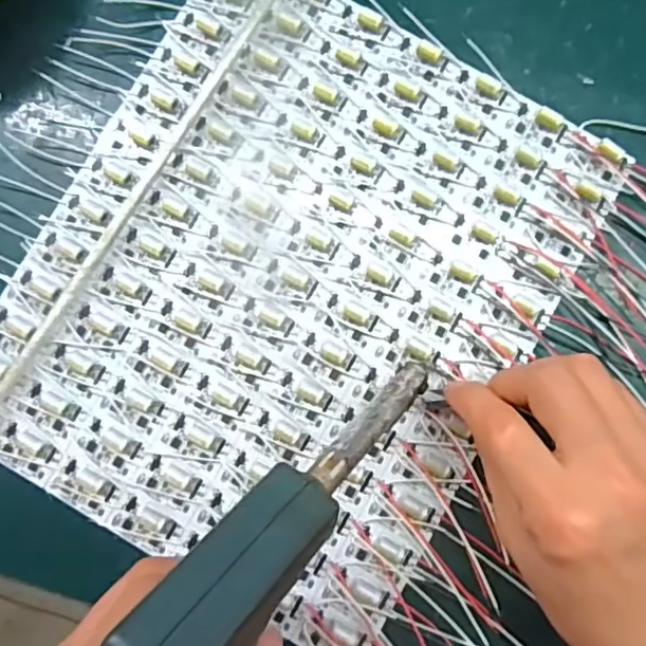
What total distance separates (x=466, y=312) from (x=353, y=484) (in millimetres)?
101

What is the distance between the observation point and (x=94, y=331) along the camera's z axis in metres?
0.308

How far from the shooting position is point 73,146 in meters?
0.311

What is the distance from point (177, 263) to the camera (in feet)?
1.015

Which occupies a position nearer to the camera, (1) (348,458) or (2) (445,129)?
(1) (348,458)

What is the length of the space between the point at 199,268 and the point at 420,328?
0.375 ft

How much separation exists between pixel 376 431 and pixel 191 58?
0.210 metres

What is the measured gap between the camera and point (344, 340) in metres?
0.305

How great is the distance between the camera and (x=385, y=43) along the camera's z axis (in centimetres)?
31.4

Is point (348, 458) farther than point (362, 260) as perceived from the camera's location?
No

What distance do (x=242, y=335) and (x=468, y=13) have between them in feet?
0.670

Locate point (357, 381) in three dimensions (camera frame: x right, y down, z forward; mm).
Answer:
(17, 28, 306)

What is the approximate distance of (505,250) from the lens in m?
0.308

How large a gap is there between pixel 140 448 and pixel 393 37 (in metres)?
0.245

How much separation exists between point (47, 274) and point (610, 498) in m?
0.269

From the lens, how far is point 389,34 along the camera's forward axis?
31.5cm

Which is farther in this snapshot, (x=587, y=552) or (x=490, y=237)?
(x=490, y=237)

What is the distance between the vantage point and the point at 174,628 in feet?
0.556

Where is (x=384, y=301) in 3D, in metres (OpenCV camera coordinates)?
(0.030, -0.011, 0.307)

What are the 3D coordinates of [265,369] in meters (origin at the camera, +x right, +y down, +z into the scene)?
(-0.028, 0.022, 0.306)

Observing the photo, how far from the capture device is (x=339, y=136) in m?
0.311
